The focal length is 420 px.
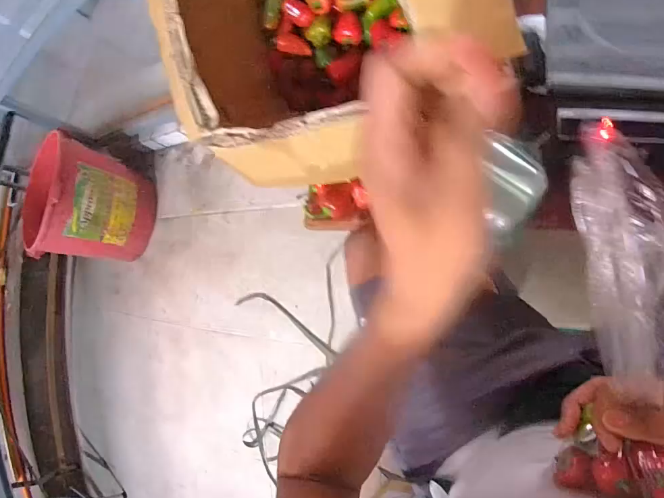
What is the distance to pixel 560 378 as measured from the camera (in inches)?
16.10

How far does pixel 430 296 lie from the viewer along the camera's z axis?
0.201m

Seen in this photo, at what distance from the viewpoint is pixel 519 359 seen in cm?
42.9

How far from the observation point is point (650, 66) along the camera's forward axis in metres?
0.367

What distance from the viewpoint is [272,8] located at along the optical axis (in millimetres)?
641

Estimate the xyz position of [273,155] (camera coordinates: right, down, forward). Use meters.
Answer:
(-0.073, -0.105, 0.476)

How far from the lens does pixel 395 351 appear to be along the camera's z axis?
23.2 centimetres

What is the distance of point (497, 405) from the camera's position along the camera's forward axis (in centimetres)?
43.4

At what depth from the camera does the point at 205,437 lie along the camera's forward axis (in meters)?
1.431

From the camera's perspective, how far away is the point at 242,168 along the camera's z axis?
1.688 ft
